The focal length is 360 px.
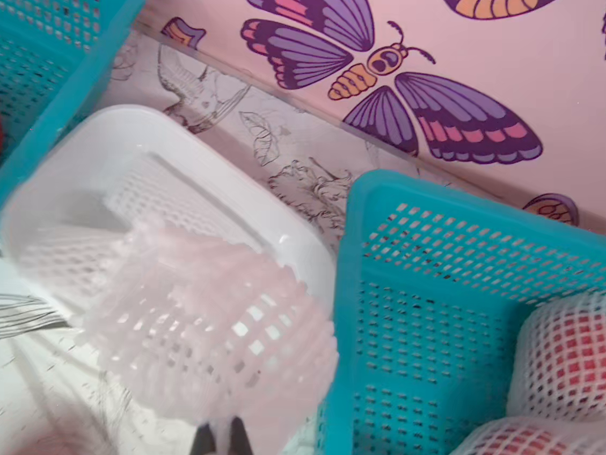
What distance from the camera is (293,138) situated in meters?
0.414

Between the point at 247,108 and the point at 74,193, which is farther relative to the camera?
the point at 247,108

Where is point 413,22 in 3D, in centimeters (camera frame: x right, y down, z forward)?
(9.5, -17.4, 36.6)

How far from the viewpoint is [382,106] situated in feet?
1.465

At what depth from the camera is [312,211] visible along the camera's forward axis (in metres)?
0.390

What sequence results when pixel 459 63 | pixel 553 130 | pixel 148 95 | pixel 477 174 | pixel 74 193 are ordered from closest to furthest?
pixel 74 193 < pixel 148 95 < pixel 459 63 < pixel 553 130 < pixel 477 174

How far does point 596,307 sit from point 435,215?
16.9cm

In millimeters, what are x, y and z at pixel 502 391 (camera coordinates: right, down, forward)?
(184, 147, 401)

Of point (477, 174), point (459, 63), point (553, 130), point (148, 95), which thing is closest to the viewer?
point (148, 95)

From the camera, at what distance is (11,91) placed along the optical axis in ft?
0.987

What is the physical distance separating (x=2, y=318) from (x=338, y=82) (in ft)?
1.308

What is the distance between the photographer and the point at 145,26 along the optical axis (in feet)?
1.336

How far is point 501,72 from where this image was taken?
393mm

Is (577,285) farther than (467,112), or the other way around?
(467,112)

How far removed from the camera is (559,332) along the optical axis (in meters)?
0.374

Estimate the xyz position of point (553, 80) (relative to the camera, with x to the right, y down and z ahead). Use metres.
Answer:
(0.217, -0.123, 0.392)

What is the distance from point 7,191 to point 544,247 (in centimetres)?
40.9

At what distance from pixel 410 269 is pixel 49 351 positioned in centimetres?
33.4

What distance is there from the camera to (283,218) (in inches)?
12.19

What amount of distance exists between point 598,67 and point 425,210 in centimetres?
19.4

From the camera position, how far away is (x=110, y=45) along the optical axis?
0.247 meters

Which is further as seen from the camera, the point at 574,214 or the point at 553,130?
the point at 574,214

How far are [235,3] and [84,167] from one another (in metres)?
0.227
